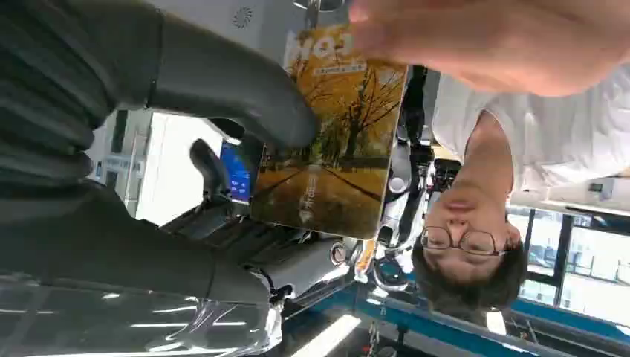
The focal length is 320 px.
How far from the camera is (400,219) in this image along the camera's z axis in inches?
68.66

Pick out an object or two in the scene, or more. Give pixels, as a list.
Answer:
- card (338,140)

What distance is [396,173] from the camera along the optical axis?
1.694 metres

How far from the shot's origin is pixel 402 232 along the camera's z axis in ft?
5.932
